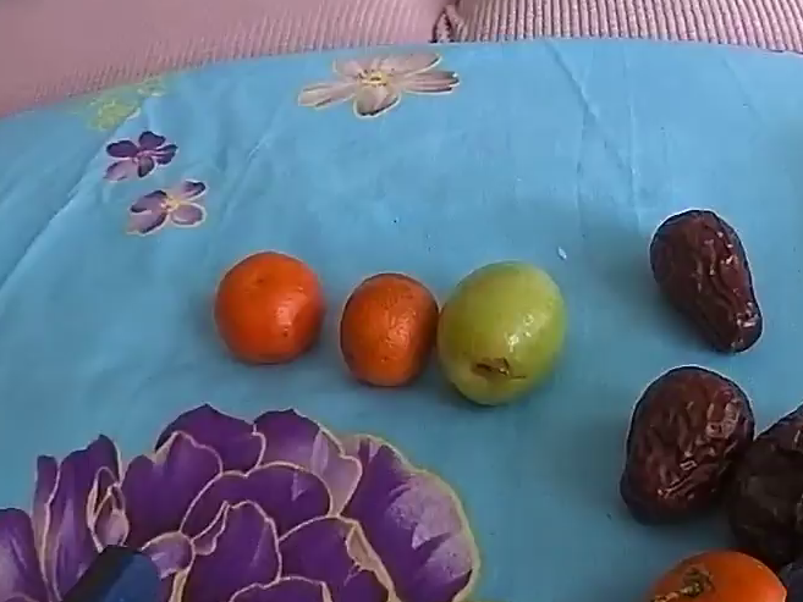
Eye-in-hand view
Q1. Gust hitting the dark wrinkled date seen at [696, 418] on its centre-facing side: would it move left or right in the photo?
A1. Right

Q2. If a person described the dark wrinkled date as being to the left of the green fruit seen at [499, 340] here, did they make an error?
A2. Yes

